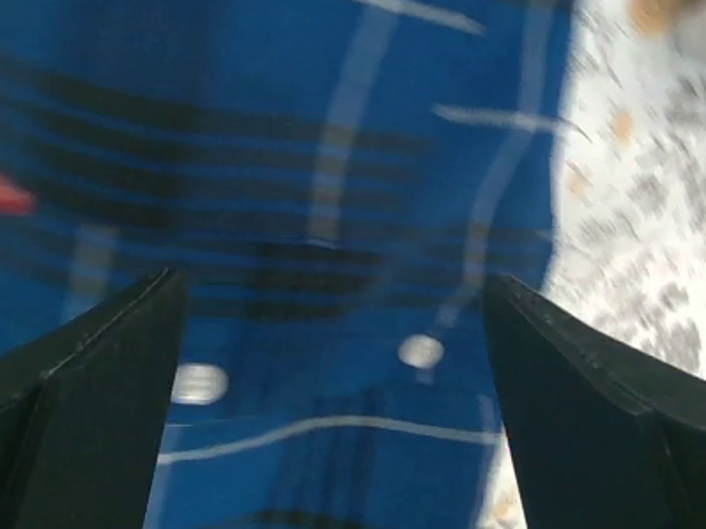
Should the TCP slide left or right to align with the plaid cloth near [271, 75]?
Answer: Left
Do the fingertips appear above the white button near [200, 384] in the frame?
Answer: Yep
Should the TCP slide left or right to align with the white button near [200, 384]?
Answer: Left
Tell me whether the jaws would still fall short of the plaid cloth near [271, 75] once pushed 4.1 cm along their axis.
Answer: Yep
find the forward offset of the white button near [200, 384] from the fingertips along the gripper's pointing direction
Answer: 0.8 cm
